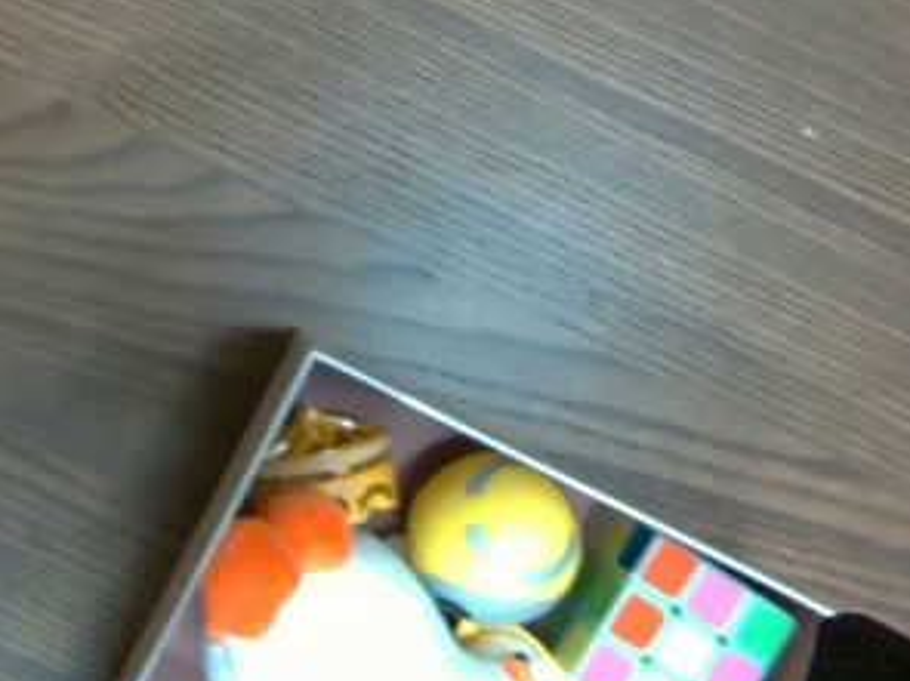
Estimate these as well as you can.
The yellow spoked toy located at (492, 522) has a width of six centimetres.
